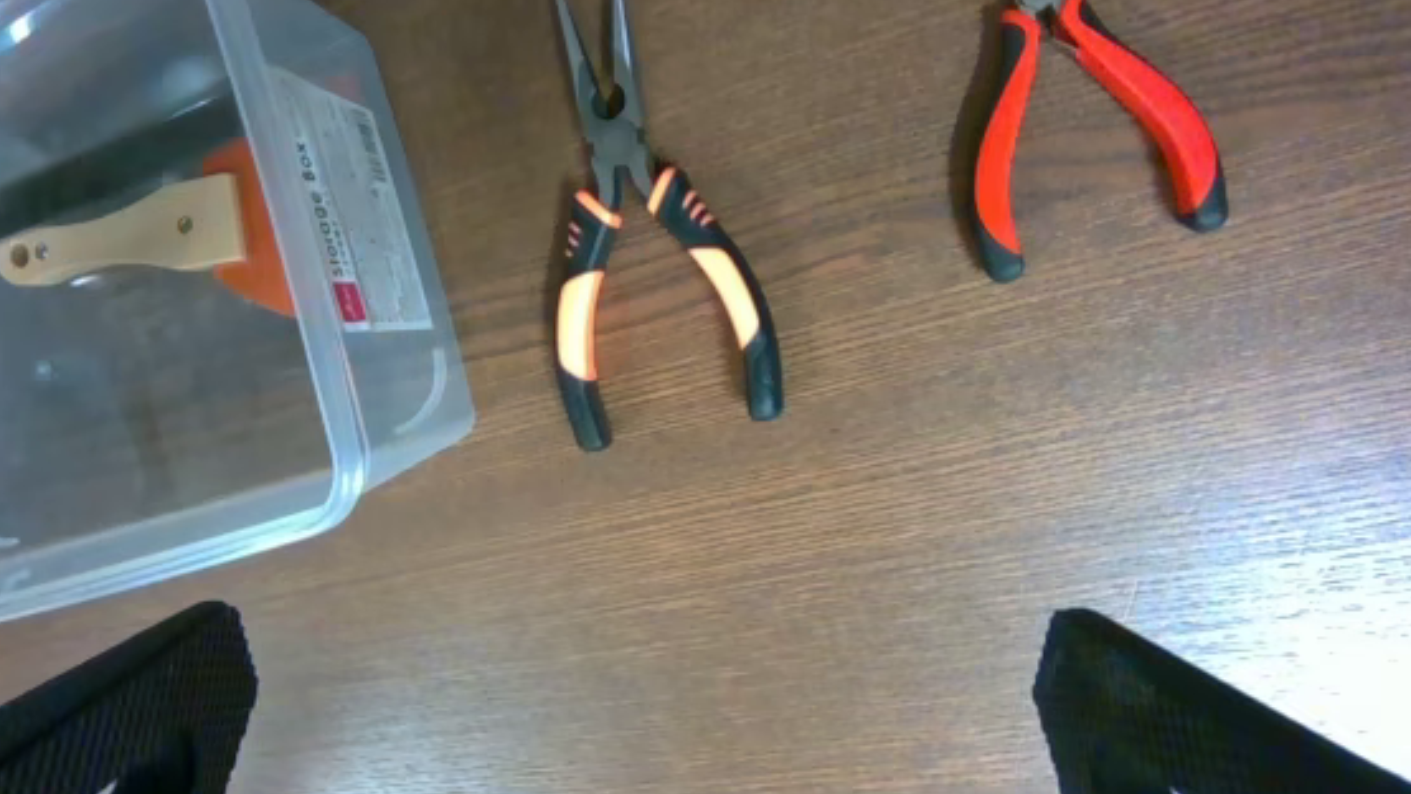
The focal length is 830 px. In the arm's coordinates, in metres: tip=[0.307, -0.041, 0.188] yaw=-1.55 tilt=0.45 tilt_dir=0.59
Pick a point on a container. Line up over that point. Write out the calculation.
Container: at (110, 427)
Spot straight below the gripper: (789, 418)
Gap right in the image ≈ -0.298 m
Gap up in the image ≈ -0.016 m
Image right, in the arm's axes = (cos(yaw), sin(yaw)) = (cos(-1.55), sin(-1.55)) = (0.021, -1.000)
Image up, in the arm's axes = (-sin(yaw), cos(yaw)) = (1.000, 0.021)
Move = gap right · image right + gap up · image up = -0.298 · (0.021, -1.000) + (-0.016) · (1.000, 0.021) = (-0.022, 0.298) m
Goal = tip + move = (0.307, -0.041) + (-0.022, 0.298) = (0.285, 0.257) m
Distance to move = √((-0.022)² + 0.298²) = 0.299 m
Lined up before the move (within 0.02 m)? 0.299 ≥ 0.02, so no
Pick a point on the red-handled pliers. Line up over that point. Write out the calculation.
Red-handled pliers: at (1148, 95)
Spot straight below the gripper: (789, 418)
Gap right in the image ≈ 0.105 m
Gap up in the image ≈ 0.102 m
Image right, in the arm's axes = (cos(yaw), sin(yaw)) = (cos(-1.55), sin(-1.55)) = (0.021, -1.000)
Image up, in the arm's axes = (-sin(yaw), cos(yaw)) = (1.000, 0.021)
Move = gap right · image right + gap up · image up = 0.105 · (0.021, -1.000) + 0.102 · (1.000, 0.021) = (0.104, -0.103) m
Goal = tip + move = (0.307, -0.041) + (0.104, -0.103) = (0.411, -0.144) m
Distance to move = √(0.104² + (-0.103)²) = 0.146 m
Lined up before the move (within 0.02 m)? 0.146 ≥ 0.02, so no
